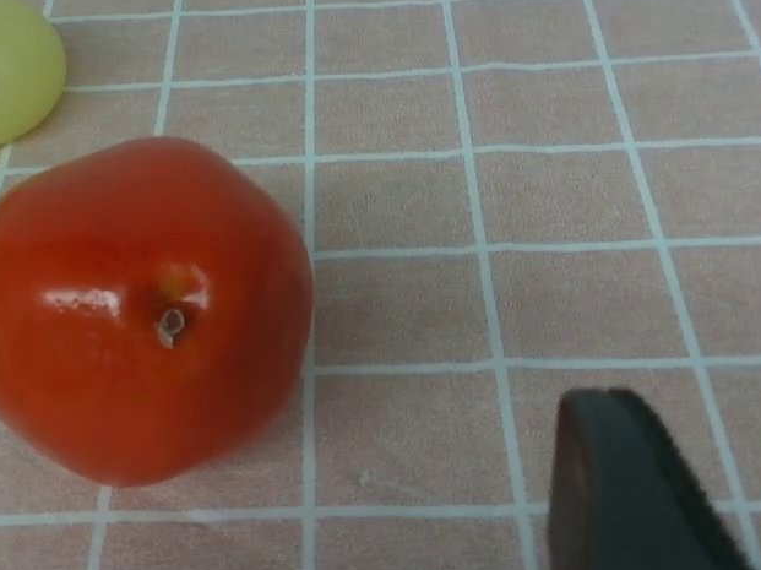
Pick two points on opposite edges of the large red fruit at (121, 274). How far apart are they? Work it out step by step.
Actual size: about 7.1 cm
Opposite edges: (71, 162), (204, 461)
Size in the image = sqrt((204 - 71)^2 + (461 - 162)^2) = 327 px
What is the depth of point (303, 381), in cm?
28.6
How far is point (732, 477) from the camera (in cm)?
25.8
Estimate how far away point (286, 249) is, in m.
0.244
